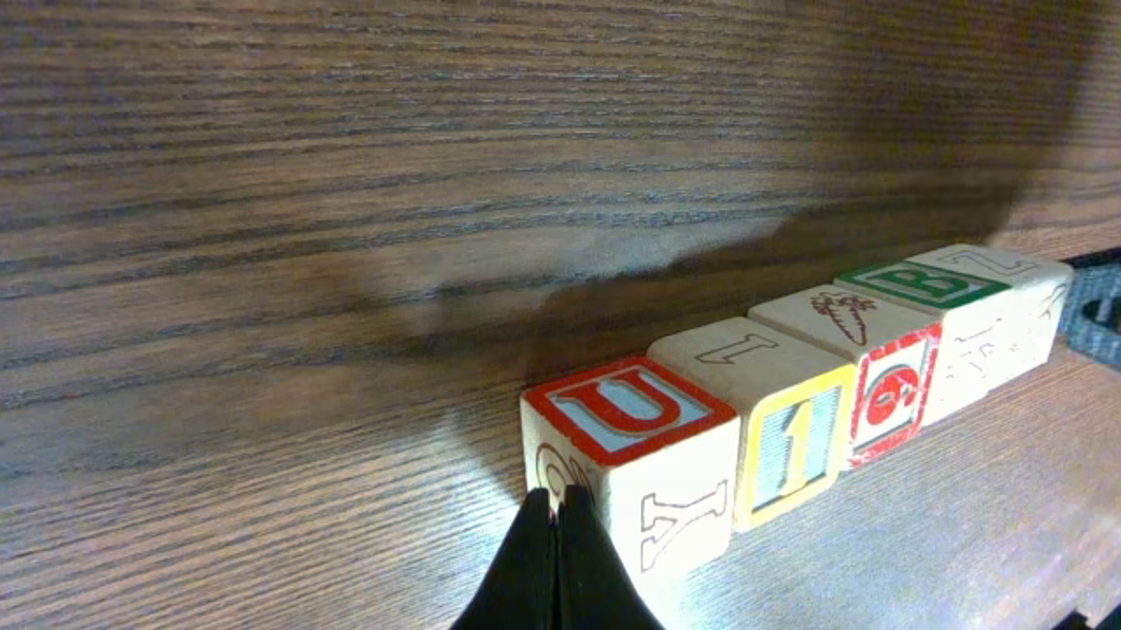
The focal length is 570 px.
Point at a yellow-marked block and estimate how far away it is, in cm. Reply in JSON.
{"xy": [780, 378], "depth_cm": 10.7}
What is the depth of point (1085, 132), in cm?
19.7
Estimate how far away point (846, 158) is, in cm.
13.9
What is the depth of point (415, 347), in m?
0.10
